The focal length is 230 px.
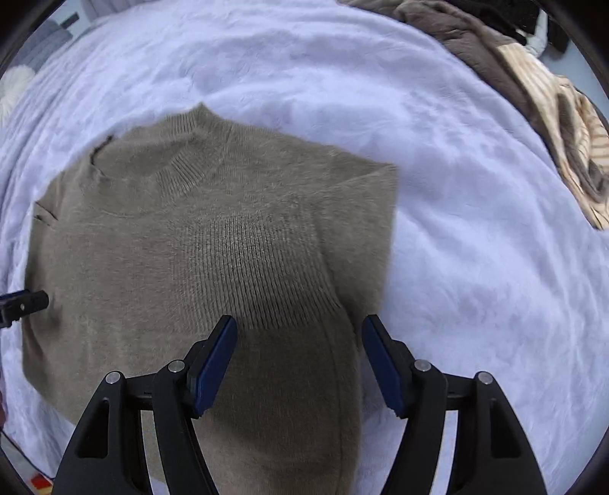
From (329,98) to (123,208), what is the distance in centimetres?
18.4

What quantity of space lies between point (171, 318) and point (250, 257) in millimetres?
68

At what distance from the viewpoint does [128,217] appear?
14.6 cm

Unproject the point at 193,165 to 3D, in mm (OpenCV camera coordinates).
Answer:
(-74, -68, 145)

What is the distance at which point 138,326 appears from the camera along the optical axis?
13.3 centimetres

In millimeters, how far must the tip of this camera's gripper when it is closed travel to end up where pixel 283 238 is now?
51

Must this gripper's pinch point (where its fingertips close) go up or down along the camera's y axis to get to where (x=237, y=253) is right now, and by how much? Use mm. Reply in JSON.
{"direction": "up", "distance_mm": 41}

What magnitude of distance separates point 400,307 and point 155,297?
16.0 centimetres

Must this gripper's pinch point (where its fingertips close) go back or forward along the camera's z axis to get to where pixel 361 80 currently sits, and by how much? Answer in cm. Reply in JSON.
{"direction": "forward", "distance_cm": 4.0}

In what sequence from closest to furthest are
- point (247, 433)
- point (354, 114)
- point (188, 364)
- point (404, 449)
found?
point (404, 449) → point (188, 364) → point (247, 433) → point (354, 114)

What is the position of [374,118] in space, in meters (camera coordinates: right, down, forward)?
(0.055, -0.102, 0.141)

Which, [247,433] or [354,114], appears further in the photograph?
[354,114]

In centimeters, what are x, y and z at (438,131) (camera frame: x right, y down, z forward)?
(11.2, -10.3, 14.3)

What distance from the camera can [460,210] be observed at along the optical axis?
0.437 ft

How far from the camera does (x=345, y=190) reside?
130mm

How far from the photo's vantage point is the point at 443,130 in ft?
0.474

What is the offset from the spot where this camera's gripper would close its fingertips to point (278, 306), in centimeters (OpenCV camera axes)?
(-1.3, -1.1, 0.0)

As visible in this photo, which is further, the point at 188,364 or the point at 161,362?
the point at 161,362

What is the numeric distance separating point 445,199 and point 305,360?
137 mm

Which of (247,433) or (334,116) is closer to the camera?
(247,433)

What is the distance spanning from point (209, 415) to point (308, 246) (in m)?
0.124

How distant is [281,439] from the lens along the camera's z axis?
0.369ft

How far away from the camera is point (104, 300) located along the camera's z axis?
0.452 feet

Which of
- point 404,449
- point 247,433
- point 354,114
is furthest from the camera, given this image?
point 354,114

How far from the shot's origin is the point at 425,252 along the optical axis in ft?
0.437

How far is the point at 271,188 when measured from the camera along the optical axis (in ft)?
0.472

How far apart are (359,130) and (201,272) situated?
142 mm
